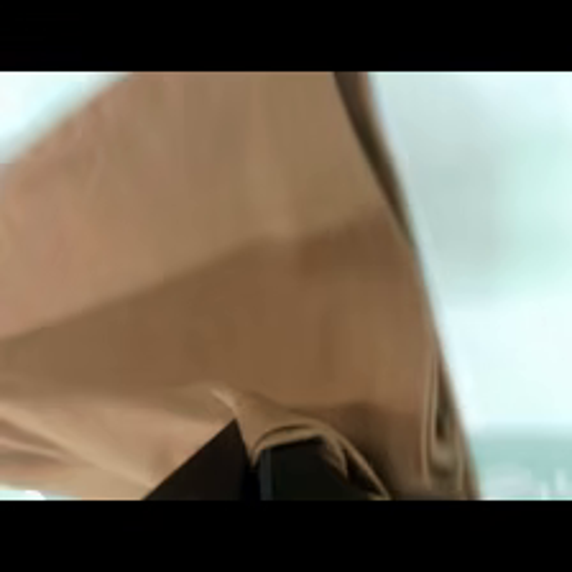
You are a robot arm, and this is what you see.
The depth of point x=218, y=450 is 16.1 centimetres.
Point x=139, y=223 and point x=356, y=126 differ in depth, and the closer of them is point x=356, y=126.
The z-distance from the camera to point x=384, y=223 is 18.4 centimetres.
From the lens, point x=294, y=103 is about 18.3 centimetres away.
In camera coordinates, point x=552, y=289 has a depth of 16.3 centimetres.
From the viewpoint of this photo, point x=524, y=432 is 18.7 centimetres away.
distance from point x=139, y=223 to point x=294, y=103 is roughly 8.6 centimetres
